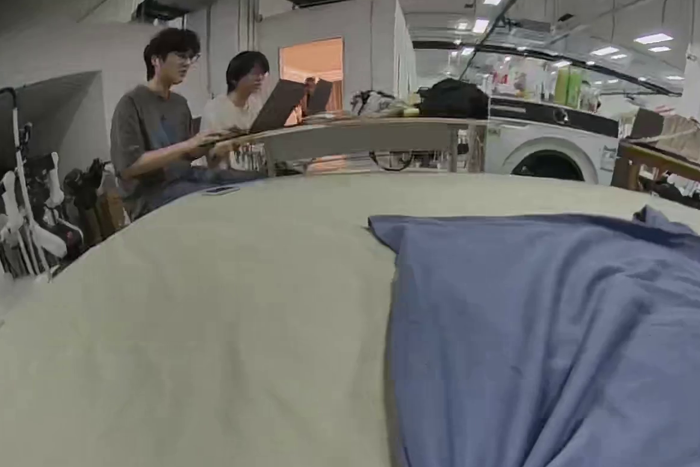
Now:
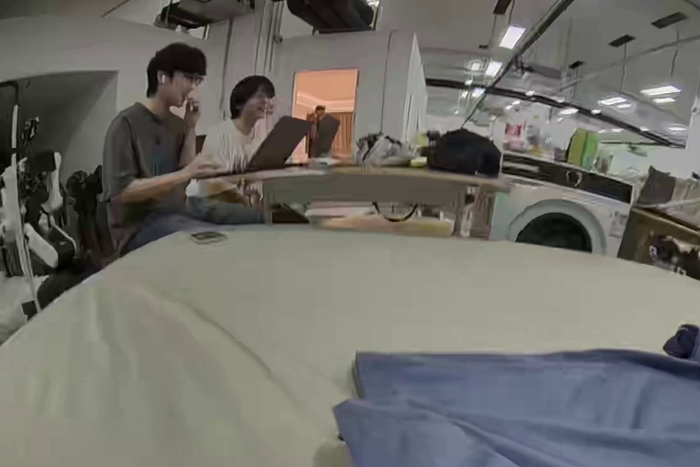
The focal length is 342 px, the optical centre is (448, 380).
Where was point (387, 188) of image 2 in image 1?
[383, 138]
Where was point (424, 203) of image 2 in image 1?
[419, 151]
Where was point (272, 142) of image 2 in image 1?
[270, 107]
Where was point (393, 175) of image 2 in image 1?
[387, 123]
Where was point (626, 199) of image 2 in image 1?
[614, 134]
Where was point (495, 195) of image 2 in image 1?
[486, 138]
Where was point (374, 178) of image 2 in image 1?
[370, 127]
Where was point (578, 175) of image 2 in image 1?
[564, 113]
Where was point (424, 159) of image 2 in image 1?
[416, 110]
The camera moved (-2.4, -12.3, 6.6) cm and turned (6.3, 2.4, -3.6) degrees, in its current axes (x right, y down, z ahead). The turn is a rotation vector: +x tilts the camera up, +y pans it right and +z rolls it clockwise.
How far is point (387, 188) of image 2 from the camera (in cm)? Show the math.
Match in image 1: (383, 138)
Lens distortion: too large to triangulate
Depth ≈ 105.4 cm
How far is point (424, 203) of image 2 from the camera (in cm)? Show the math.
Match in image 1: (419, 151)
Lens distortion: too large to triangulate
Depth ≈ 117.8 cm
